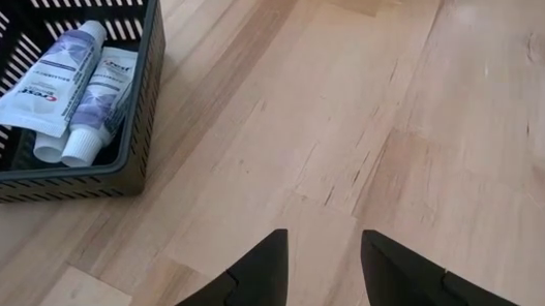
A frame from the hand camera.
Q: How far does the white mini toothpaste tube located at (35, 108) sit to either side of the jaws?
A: 15.8 cm to the left
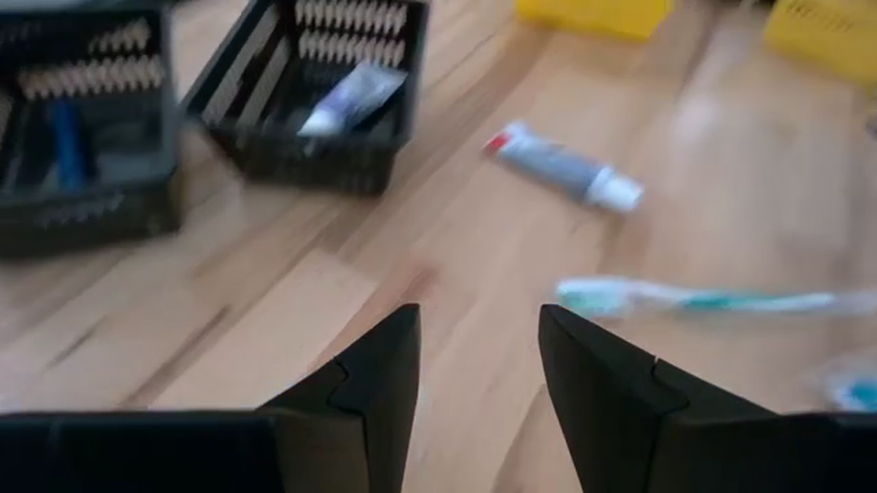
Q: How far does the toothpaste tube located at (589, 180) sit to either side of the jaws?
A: 7.8 cm to the right
